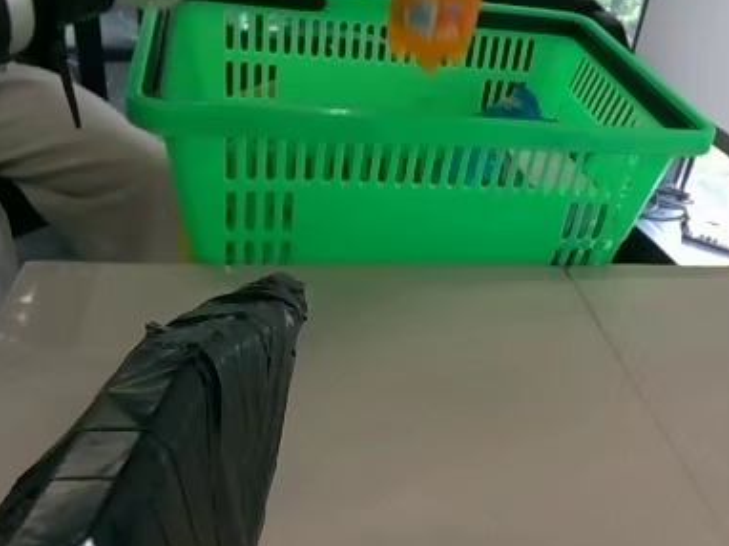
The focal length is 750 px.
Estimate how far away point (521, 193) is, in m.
0.52
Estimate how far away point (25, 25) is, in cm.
28.2
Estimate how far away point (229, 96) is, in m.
0.68
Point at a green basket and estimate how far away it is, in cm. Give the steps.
Pixel: (447, 163)
Edges: (134, 121), (710, 124)
Size in the image = sqrt((710 - 134)**2 + (124 - 121)**2) = 576 px
Physical size ~ 37.2 cm
Distance from the camera = focal length * physical size / size in the image = 750 * 37.2 / 576 = 48.4 cm
